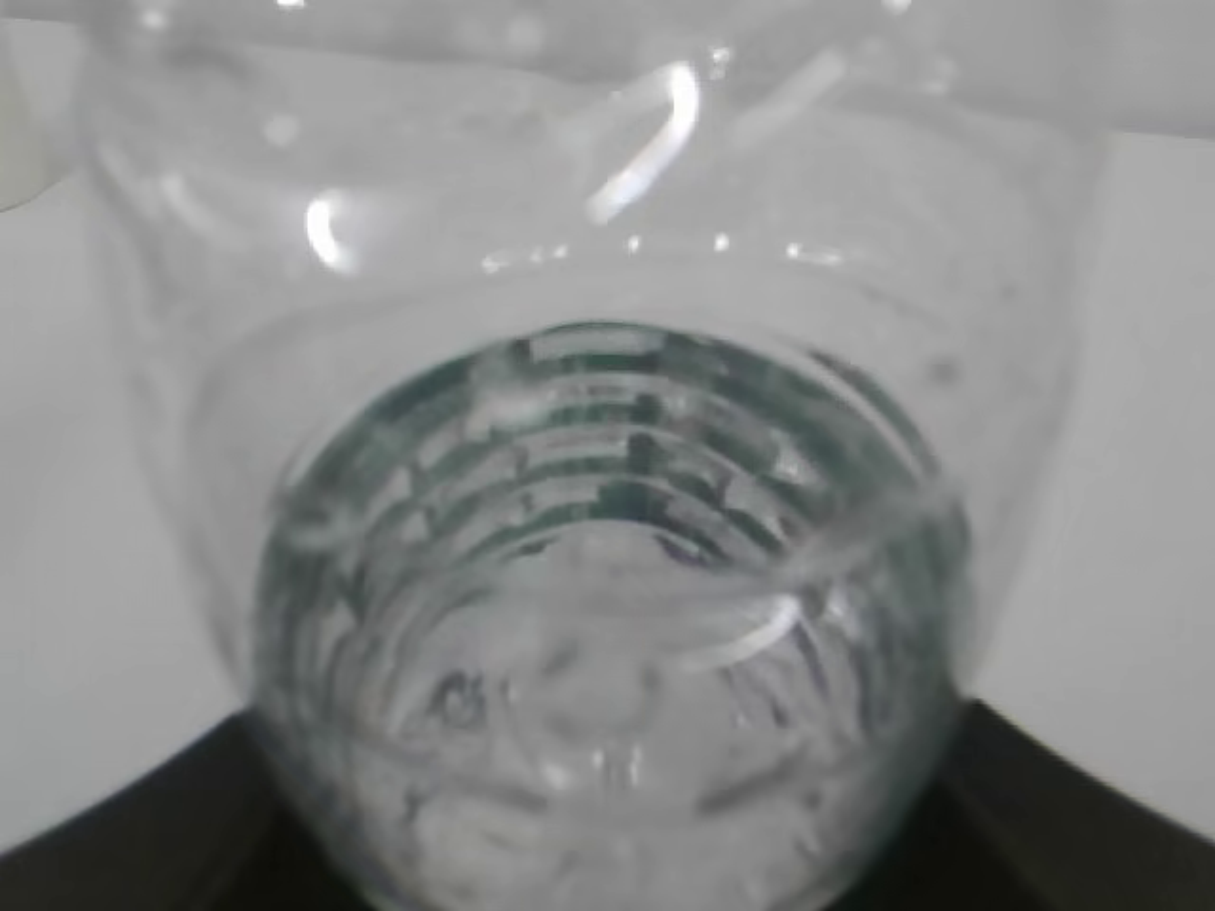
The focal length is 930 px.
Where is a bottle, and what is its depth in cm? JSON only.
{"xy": [591, 287], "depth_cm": 35.2}
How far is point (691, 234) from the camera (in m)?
0.374
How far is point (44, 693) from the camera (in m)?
0.235
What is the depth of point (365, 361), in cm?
32.1
